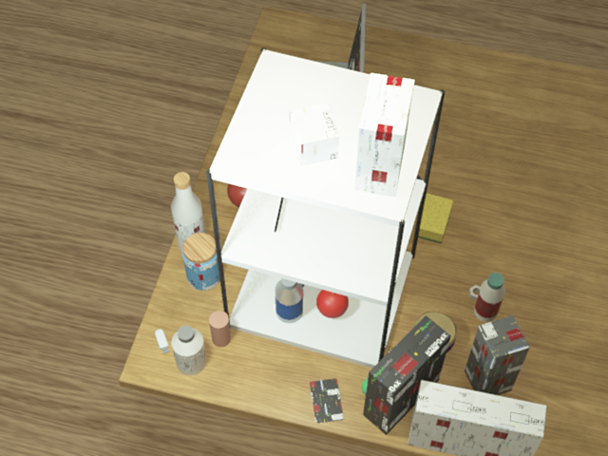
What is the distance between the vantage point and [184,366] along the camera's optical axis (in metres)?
1.955

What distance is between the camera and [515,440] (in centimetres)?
179.0

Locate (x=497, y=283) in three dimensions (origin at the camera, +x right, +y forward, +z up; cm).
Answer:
(36.7, 195.5, -10.6)

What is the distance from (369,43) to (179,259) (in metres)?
0.734

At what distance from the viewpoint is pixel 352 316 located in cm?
204.2

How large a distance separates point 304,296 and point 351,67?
0.561 metres

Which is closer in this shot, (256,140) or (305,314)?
(256,140)

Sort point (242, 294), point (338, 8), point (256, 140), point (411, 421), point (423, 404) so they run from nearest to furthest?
point (256, 140), point (423, 404), point (411, 421), point (242, 294), point (338, 8)

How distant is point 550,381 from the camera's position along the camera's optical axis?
6.515 ft

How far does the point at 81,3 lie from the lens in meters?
3.599

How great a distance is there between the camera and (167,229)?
3.091 metres

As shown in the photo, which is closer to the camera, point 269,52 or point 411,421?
point 269,52

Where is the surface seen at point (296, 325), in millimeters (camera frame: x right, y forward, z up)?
(-14, 2031, -192)

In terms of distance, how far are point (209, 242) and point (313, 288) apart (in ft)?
0.768

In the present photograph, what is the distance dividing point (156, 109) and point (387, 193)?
1.897 meters

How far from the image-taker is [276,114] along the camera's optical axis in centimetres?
166.7

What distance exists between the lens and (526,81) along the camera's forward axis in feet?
7.869
